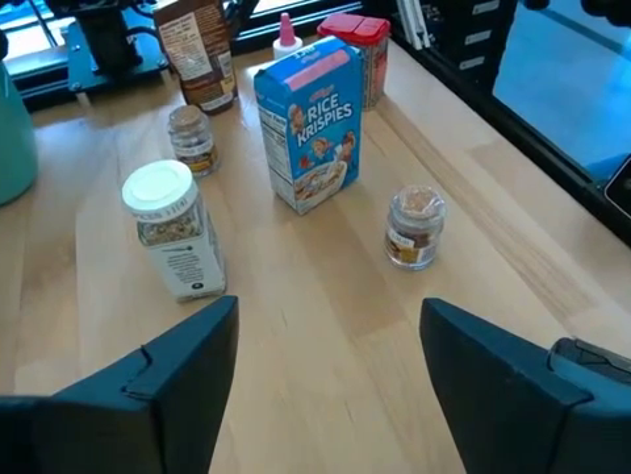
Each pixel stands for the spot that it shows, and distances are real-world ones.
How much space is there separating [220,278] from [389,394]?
145 mm

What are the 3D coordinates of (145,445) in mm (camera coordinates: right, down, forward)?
(-23, 28, 55)

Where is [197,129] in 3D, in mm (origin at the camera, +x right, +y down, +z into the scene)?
(-110, -99, 389)

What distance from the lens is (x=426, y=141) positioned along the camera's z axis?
0.44 metres

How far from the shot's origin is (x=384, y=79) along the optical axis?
473 mm

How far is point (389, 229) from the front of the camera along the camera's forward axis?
0.33 m

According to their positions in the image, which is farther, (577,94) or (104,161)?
(577,94)

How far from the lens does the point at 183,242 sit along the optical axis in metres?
0.27

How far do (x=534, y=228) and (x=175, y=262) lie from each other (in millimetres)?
287

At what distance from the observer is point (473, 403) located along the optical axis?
0.268 ft

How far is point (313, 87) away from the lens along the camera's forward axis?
30.2cm

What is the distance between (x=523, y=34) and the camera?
2177 millimetres

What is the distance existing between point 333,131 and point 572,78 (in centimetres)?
199.8

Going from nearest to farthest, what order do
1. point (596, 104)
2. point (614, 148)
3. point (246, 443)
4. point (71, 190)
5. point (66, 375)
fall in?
point (246, 443), point (66, 375), point (71, 190), point (614, 148), point (596, 104)

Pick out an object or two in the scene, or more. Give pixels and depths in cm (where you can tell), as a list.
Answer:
- small glass jar (416,228)
- white-capped spice jar (170,229): 26.4 cm

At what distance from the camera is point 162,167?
0.27 meters

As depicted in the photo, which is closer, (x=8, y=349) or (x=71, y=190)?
(x=8, y=349)

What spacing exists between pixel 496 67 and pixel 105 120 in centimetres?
62.5
